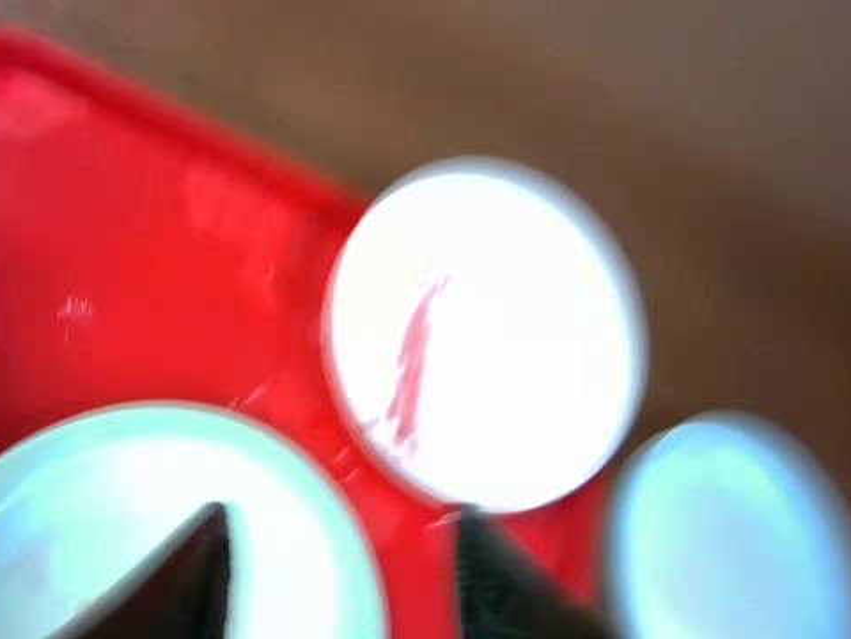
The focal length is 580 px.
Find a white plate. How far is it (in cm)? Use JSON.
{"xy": [483, 307], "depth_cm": 32.7}
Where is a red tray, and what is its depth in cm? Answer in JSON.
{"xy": [57, 254], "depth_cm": 26.8}
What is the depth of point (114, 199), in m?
0.286
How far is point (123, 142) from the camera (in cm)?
29.8
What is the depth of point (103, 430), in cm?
24.9
